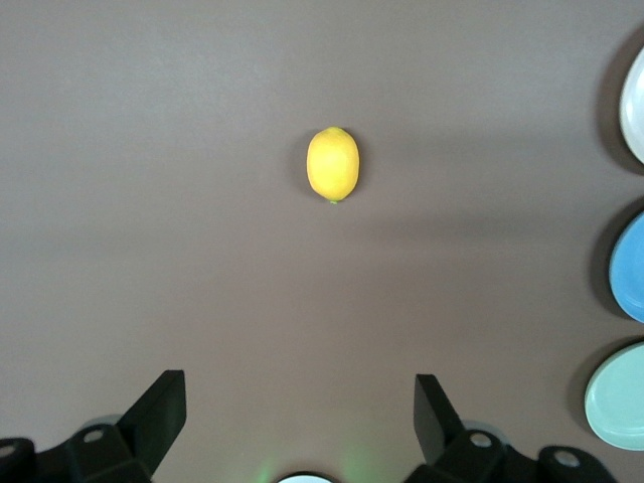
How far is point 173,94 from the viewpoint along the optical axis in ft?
1.550

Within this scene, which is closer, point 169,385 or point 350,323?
point 169,385

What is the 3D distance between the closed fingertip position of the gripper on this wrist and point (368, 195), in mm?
375

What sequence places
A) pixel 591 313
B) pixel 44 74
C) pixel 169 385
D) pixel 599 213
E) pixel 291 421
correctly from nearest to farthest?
pixel 169 385 → pixel 44 74 → pixel 599 213 → pixel 591 313 → pixel 291 421

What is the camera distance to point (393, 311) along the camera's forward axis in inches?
22.16

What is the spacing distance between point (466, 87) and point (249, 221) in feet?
1.050

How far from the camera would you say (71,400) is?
24.38 inches

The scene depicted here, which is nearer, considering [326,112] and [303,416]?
[326,112]

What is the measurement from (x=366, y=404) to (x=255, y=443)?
19.9 centimetres

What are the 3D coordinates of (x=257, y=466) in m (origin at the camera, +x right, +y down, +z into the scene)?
(-0.116, 0.375, 0.658)

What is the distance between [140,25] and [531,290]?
608 millimetres

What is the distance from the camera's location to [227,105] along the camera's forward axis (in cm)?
47.6

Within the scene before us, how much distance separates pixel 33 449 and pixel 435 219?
1.582ft

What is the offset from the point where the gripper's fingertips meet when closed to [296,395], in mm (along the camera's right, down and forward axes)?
(-35, 173, 446)

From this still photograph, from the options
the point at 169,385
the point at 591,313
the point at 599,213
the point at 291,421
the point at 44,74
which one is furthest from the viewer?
the point at 291,421

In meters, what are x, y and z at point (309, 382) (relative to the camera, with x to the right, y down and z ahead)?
(-0.024, 0.212, 0.603)

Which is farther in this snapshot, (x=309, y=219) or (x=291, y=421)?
(x=291, y=421)

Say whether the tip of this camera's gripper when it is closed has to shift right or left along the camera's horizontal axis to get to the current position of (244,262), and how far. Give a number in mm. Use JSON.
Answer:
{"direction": "left", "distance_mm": 102}

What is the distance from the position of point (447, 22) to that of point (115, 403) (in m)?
0.719

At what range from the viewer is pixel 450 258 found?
1.759ft

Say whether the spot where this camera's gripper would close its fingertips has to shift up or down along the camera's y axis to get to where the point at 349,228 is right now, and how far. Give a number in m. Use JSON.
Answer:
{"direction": "up", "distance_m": 0.085}

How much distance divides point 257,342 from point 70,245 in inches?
11.54

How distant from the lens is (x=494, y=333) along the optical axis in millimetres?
573

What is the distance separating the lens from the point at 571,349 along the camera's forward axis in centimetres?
58.0

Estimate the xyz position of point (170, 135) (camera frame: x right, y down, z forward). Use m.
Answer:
(-0.194, -0.139, 0.488)

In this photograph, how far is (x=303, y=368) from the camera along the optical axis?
59.5cm

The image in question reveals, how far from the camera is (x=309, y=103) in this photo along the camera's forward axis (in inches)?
18.71
